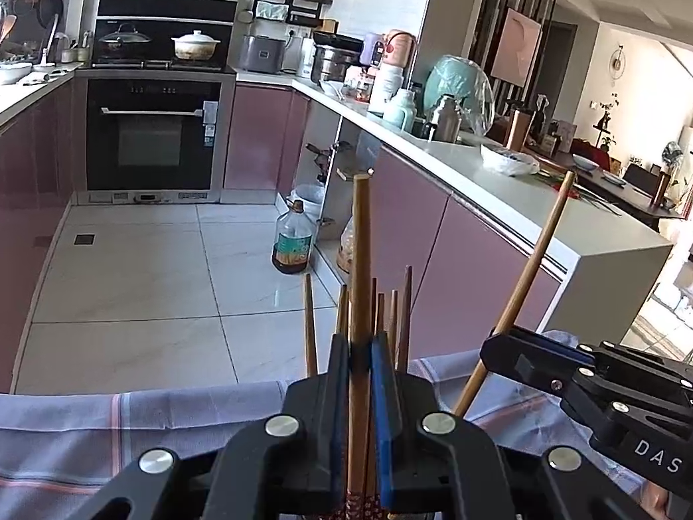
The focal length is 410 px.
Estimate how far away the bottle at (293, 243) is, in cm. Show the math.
Physical size ≈ 35.3 cm
Endpoints: (289, 274), (299, 200)
Size in pixels = √((299 − 289)² + (274 − 200)²) = 75 px
Distance = focal length × physical size / size in pixels = 410 × 35.3 / 75 = 193.0 cm
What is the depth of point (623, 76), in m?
3.889
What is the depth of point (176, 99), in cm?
196.8
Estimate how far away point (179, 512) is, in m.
0.061
